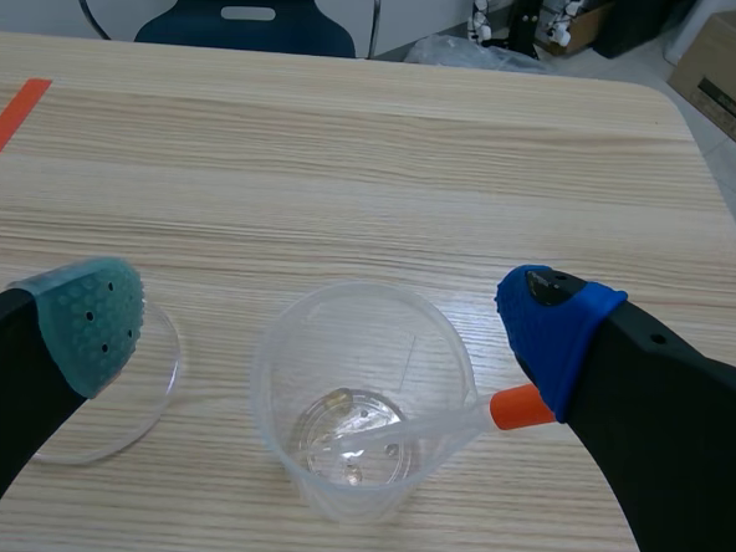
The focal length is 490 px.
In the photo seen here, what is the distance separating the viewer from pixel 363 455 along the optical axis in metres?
0.240

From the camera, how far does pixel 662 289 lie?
31.0 cm

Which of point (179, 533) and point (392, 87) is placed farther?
point (392, 87)

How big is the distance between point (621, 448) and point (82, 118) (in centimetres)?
41.4

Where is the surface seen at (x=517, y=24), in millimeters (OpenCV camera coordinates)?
(497, -835, 1585)

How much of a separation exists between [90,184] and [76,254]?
0.196 feet

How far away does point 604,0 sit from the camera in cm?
169.1

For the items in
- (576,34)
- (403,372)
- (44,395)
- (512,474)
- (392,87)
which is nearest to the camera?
(44,395)

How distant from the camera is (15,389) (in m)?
0.081

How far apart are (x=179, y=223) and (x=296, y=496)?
0.186m

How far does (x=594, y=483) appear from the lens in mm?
242

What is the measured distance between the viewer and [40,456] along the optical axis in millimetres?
231

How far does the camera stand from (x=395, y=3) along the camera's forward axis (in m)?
1.455

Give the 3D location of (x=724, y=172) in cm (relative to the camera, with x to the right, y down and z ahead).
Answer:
(111.1, -32.4, 149.2)

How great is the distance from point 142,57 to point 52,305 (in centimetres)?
40.6

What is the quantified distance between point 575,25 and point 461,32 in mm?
392

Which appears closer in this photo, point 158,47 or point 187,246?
point 187,246

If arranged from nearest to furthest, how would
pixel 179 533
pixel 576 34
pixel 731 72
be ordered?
pixel 179 533
pixel 731 72
pixel 576 34

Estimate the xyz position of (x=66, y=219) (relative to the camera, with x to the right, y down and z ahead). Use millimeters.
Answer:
(-196, -37, 313)

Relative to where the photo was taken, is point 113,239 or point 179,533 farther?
point 113,239

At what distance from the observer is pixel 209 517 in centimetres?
22.3

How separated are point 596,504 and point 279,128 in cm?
31.9

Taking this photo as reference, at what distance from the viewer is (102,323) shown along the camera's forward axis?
0.327 feet
